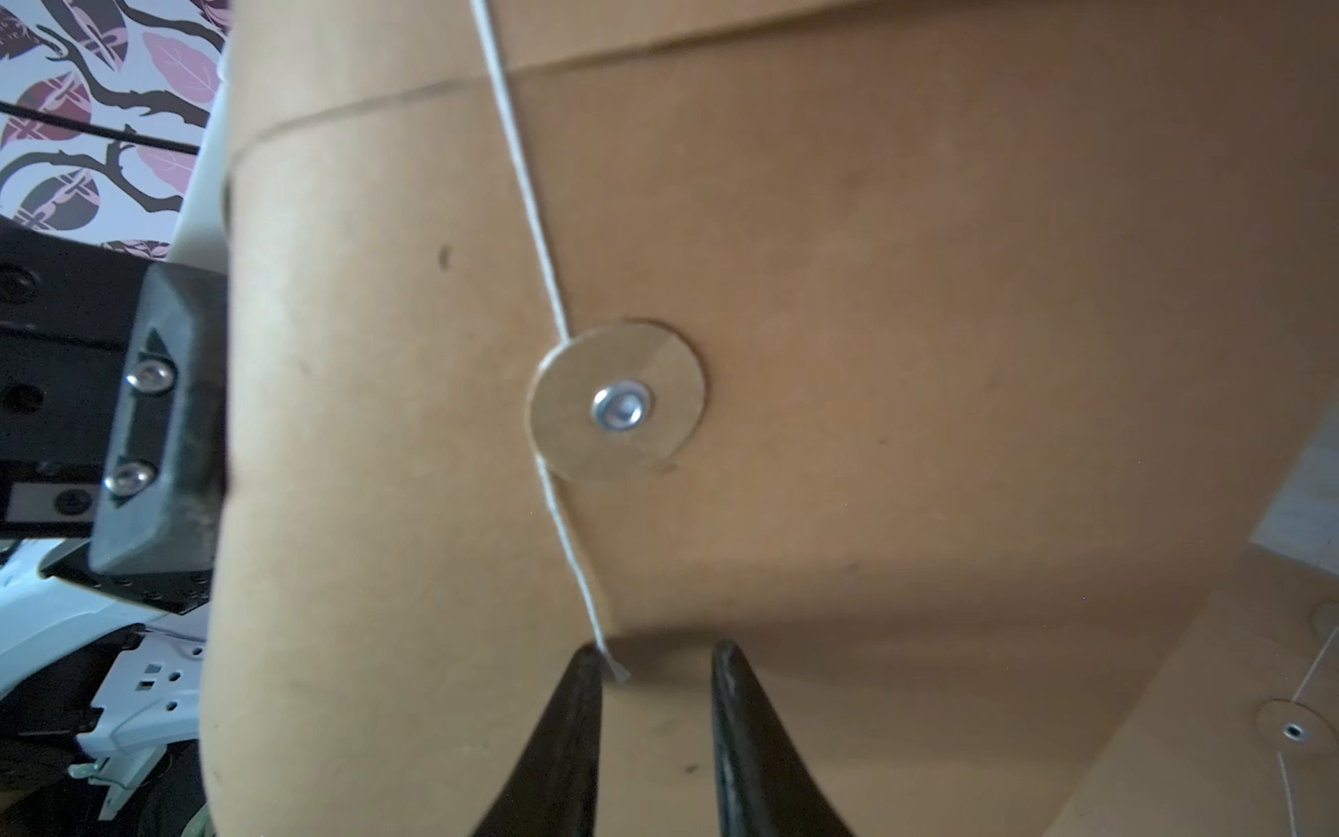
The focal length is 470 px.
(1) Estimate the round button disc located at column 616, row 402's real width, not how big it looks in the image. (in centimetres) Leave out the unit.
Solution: 2.8
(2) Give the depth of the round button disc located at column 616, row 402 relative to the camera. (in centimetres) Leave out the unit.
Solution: 7.1
